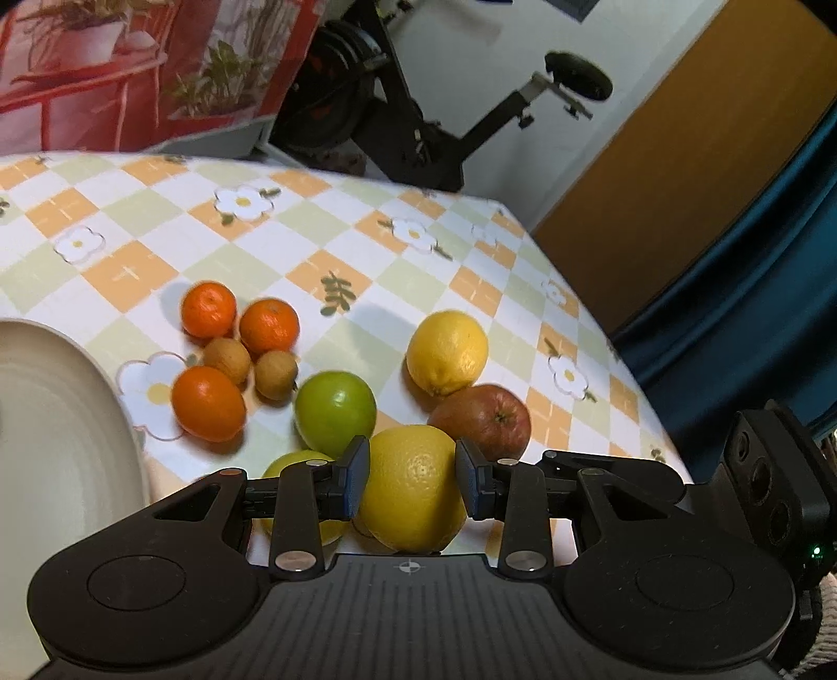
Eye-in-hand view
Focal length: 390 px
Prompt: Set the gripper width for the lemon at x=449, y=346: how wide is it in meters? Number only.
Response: 0.052

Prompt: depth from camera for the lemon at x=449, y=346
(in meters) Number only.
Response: 0.254

